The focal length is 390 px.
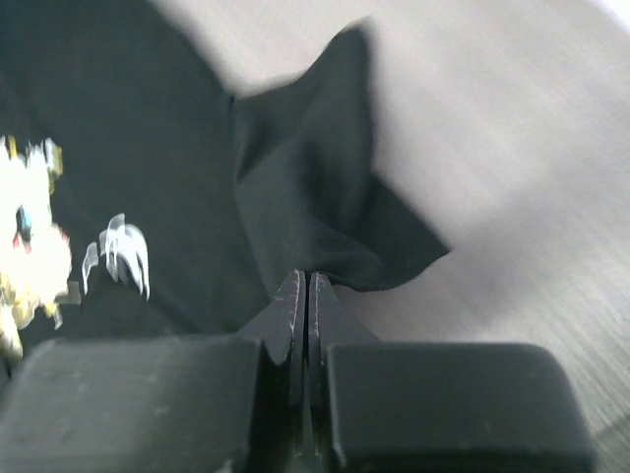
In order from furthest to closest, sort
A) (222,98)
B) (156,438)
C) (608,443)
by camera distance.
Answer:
(222,98) > (608,443) > (156,438)

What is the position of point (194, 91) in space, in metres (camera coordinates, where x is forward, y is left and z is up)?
(0.291, 0.093, 0.110)

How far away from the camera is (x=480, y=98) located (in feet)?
0.832

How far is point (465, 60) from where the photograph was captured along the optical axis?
25.7 cm

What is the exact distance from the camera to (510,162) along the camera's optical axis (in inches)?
9.72

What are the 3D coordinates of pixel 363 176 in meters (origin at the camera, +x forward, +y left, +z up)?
(0.253, -0.031, 0.039)

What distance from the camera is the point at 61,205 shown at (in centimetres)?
30.8

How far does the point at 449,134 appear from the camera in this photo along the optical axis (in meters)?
0.256

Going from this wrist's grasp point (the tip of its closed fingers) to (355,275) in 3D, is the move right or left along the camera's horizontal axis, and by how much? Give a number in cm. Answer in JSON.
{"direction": "right", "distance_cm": 2.5}

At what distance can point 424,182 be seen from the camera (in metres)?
0.257

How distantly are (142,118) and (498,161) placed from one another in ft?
0.862

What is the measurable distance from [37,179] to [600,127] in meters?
0.415

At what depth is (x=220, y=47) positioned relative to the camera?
29.4 centimetres

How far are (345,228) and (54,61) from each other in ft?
0.945

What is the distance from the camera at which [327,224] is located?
24.0 centimetres

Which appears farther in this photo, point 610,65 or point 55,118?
point 55,118

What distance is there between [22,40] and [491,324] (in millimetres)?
437

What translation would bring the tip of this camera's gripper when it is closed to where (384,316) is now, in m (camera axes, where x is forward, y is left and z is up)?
(0.106, -0.048, -0.035)

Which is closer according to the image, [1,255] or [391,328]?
[391,328]

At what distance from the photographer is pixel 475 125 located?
253 mm

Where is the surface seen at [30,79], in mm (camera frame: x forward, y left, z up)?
(325, 244, 133)

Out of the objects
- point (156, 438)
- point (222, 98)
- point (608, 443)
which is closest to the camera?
point (156, 438)

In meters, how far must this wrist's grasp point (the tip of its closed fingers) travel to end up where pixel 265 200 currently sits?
0.109

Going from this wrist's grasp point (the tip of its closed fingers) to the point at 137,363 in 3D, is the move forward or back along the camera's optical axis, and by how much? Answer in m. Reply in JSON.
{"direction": "back", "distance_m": 0.116}

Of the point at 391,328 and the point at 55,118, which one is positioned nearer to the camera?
the point at 391,328

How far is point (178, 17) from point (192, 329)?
0.794 ft

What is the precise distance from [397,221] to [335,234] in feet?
0.174
